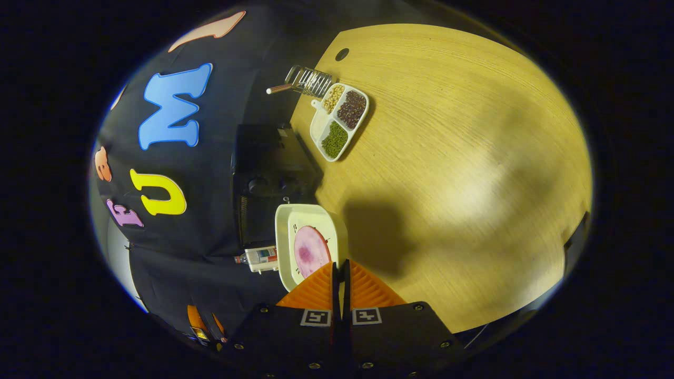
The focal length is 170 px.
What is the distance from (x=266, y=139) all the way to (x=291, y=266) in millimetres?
326

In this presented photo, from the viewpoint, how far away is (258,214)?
386 mm

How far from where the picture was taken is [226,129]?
0.458 m

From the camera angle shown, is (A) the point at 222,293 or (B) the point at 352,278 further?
(A) the point at 222,293

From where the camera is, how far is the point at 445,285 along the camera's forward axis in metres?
0.146

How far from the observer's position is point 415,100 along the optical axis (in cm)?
17.9

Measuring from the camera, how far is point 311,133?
373mm

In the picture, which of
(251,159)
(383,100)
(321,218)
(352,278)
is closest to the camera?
(352,278)

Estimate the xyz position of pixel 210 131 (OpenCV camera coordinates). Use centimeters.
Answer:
(-44.9, -24.3, 43.0)

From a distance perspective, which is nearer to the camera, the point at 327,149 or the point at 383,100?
the point at 383,100

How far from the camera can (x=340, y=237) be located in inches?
5.32

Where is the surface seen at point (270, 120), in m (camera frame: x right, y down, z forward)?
(-0.239, -0.290, 0.516)

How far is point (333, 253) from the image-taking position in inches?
5.67

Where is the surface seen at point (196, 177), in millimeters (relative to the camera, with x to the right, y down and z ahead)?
(-604, -77, 527)

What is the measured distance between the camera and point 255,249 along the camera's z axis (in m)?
0.564

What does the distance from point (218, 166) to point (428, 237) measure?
74.0 cm

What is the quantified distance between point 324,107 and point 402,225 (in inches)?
11.99

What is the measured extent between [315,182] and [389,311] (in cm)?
36.3

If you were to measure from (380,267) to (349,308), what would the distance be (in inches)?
7.32

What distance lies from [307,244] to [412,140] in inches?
7.62

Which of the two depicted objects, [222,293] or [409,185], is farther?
[222,293]

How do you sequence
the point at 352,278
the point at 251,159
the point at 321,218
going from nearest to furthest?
the point at 352,278, the point at 321,218, the point at 251,159

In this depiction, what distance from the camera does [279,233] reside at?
0.237 metres
